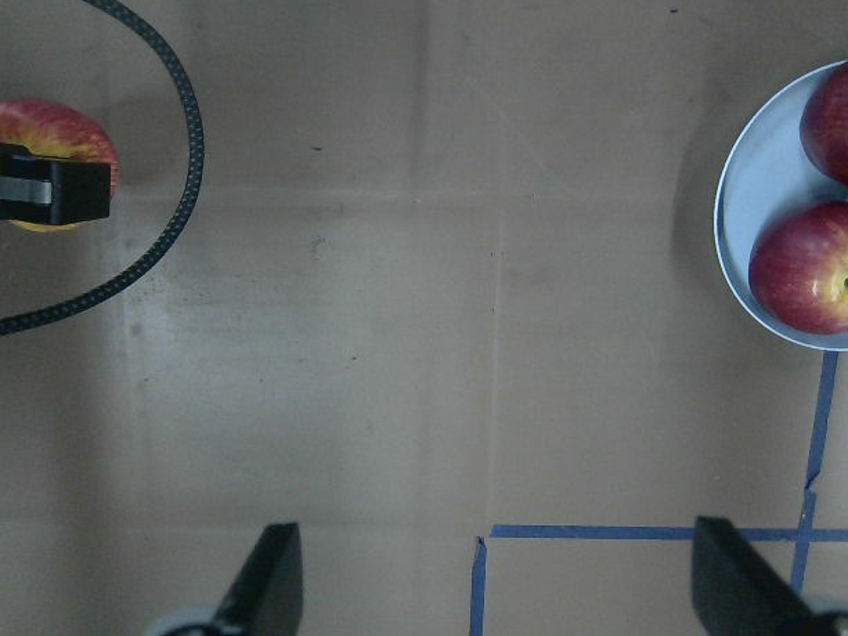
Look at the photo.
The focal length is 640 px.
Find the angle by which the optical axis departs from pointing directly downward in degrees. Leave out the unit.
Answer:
13
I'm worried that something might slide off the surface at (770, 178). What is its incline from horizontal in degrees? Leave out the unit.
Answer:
2
